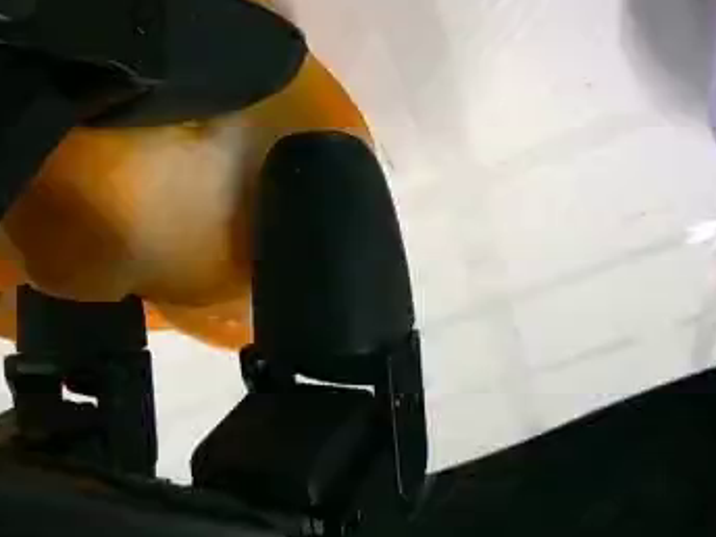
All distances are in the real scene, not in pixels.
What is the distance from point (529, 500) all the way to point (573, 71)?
0.522m

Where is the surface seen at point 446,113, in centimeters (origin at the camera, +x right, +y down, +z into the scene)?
(2.2, -3.9, 21.4)

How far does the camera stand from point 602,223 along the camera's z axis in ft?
0.881

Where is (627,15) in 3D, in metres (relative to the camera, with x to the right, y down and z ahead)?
(0.062, -0.059, 0.199)

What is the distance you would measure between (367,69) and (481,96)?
0.033m

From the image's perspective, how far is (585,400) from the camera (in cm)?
39.1

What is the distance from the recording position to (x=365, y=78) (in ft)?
0.647

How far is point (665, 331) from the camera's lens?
13.51 inches

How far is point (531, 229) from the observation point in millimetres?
266

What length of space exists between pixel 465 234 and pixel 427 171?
0.036m

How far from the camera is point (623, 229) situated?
0.274m

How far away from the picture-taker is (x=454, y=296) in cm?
29.3

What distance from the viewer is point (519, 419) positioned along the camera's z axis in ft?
1.290

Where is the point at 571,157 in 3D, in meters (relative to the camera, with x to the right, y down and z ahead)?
(0.060, -0.031, 0.238)

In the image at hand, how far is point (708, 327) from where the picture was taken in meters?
0.350
